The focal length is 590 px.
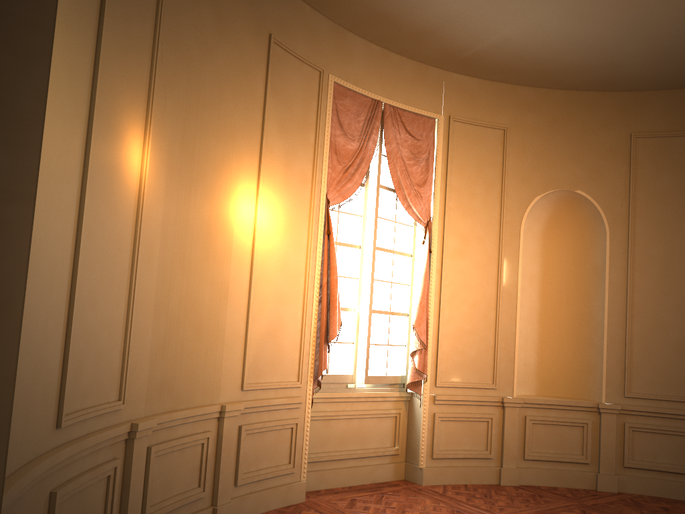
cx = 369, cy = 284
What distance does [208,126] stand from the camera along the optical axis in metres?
4.06

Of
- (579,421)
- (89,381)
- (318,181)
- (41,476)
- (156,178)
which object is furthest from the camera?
(579,421)

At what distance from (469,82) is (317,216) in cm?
244

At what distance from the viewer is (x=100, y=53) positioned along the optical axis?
8.74 feet

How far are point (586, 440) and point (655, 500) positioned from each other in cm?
82

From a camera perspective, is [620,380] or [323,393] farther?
[620,380]

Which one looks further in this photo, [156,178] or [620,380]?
[620,380]

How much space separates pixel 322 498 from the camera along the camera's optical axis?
519 cm

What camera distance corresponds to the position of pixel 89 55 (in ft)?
8.51

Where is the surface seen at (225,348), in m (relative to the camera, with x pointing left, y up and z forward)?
(1.05, -0.46, 4.32)

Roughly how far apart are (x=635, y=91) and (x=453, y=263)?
2.77m

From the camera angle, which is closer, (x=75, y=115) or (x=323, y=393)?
(x=75, y=115)

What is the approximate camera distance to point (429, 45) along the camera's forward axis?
5729 mm

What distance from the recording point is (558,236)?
684 centimetres

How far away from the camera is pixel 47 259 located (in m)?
2.29

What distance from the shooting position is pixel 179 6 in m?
3.65

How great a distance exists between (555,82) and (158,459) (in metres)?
5.37

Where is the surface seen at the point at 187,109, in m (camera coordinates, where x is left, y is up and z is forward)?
(1.17, 1.12, 3.80)

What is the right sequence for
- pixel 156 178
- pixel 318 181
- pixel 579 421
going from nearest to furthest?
pixel 156 178, pixel 318 181, pixel 579 421

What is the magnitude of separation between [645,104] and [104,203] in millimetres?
5754

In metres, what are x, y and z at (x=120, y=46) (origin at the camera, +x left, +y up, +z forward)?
(1.24, 1.19, 2.96)

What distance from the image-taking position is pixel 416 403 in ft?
19.9

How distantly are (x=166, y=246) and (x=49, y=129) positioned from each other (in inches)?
58.6
